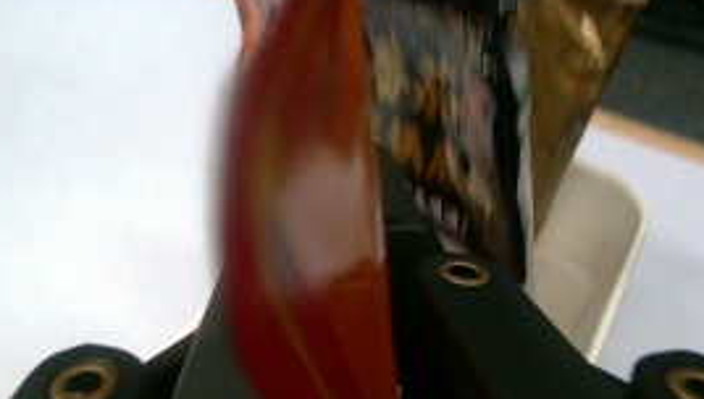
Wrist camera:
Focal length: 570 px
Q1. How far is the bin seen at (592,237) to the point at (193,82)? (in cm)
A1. 33.3 cm

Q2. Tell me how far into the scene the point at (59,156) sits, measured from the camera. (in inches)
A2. 15.9 in

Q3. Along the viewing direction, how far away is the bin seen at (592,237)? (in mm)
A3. 278 mm

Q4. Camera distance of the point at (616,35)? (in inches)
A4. 8.6 in

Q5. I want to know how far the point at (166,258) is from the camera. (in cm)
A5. 34.5 cm

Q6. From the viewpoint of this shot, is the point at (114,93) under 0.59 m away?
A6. Yep

